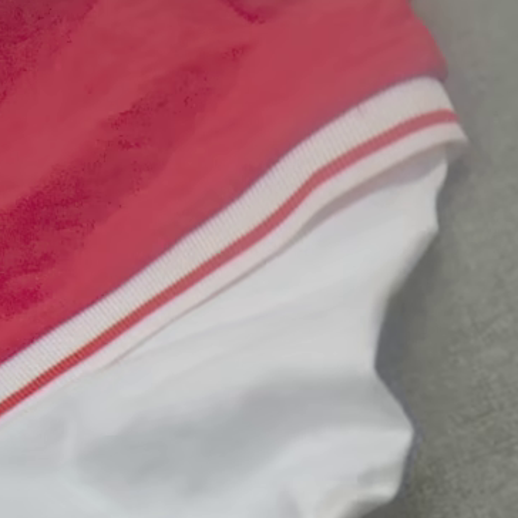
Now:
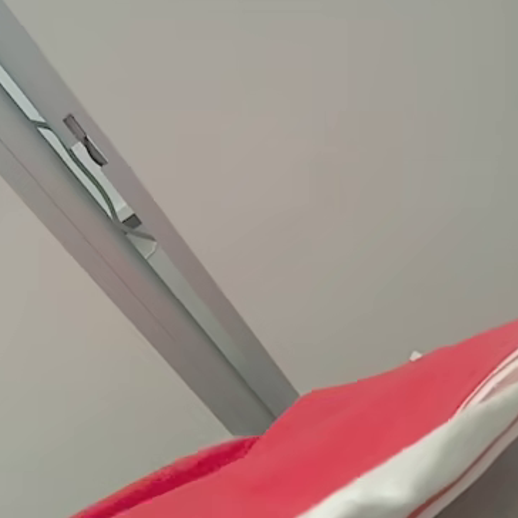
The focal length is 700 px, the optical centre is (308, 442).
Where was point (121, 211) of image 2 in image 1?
out of view
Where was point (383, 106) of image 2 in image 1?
out of view
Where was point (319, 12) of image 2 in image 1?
out of view
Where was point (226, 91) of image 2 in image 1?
out of view
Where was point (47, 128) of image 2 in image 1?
out of view
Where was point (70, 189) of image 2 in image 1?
out of view
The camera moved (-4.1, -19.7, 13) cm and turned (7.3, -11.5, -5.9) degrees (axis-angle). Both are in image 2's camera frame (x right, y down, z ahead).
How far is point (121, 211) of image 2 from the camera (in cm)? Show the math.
In image 1: out of view, so can't triangulate
Estimated depth ≈ 47.1 cm
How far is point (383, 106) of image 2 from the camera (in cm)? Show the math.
In image 1: out of view, so can't triangulate
Estimated depth ≈ 40.8 cm
